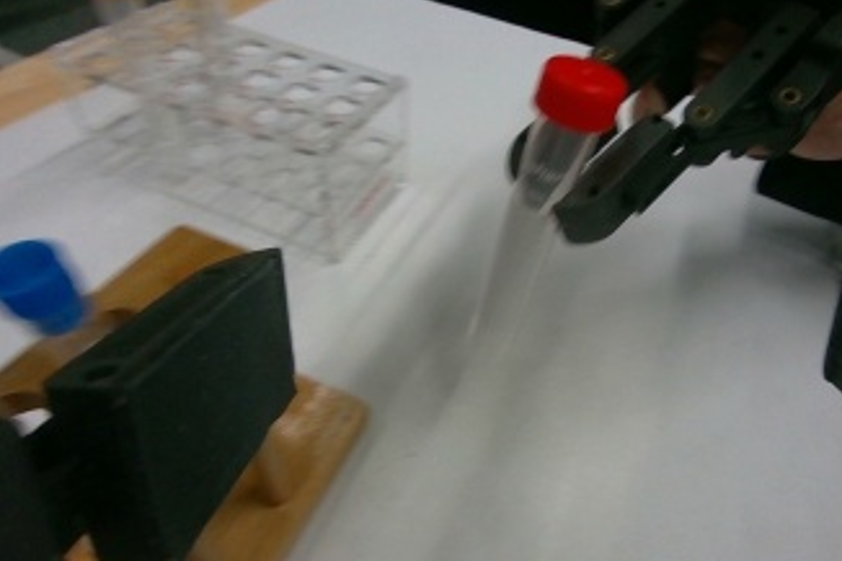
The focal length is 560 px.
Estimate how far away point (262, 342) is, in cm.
8.0
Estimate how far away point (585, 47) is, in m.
0.528
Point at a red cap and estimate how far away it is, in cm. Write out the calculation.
Pixel: (585, 86)
Opposite edges: (539, 80), (618, 106)
Size in the image = √((618 − 539)² + (106 − 80)²) = 83 px
Actual size ≈ 1.9 cm
Depth = focal length × actual size ÷ size in the image = 560 × 1.9 ÷ 83 = 12.8 cm
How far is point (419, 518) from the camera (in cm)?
21.2
